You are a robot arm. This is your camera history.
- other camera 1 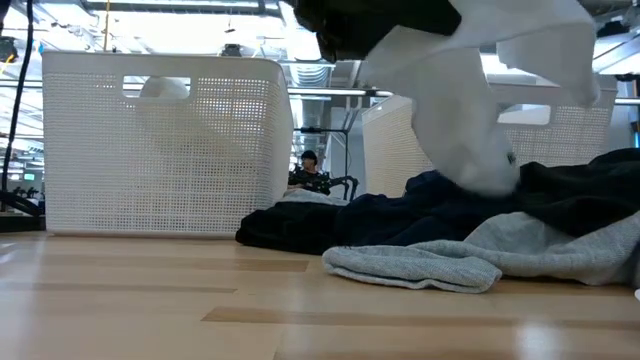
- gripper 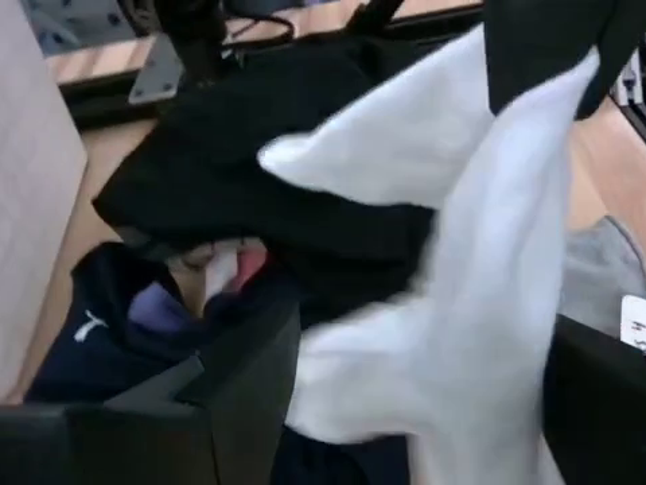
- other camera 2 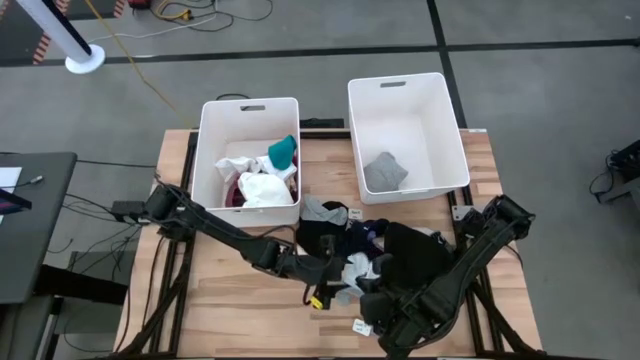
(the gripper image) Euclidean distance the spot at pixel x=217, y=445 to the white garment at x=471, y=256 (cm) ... 5.2
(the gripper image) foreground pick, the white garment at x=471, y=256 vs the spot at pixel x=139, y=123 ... white garment at x=471, y=256
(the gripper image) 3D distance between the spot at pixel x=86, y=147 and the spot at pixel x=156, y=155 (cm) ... 23.6
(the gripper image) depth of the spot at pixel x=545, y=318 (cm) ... 7.9
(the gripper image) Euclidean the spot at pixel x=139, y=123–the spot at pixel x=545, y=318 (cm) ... 47.8
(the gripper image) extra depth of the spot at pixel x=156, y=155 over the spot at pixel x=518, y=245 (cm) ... 20.0
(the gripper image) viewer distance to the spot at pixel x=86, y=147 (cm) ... 46.2
